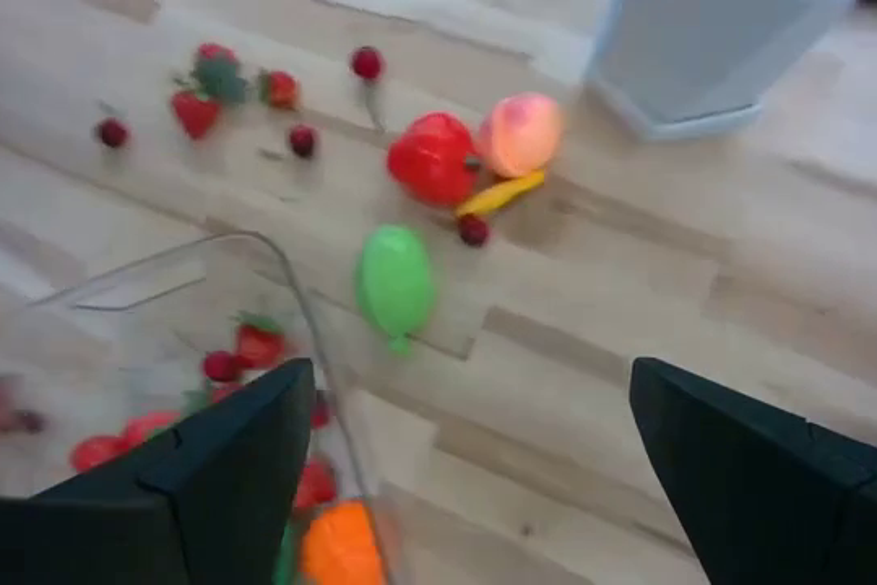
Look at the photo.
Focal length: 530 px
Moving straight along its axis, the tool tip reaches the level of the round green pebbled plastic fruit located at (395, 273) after 0.210 metres.
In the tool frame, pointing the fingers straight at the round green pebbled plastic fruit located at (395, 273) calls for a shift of 0.037 metres to the left and 0.050 metres down.
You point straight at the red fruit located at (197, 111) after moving 0.190 metres to the left and 0.041 metres up.
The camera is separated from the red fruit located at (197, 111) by 0.393 metres.
